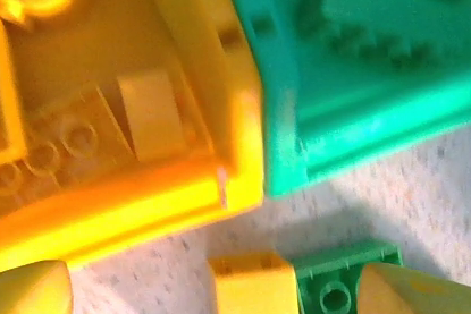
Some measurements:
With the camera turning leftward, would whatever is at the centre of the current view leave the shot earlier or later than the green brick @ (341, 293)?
Later
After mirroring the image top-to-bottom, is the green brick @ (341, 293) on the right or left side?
Right
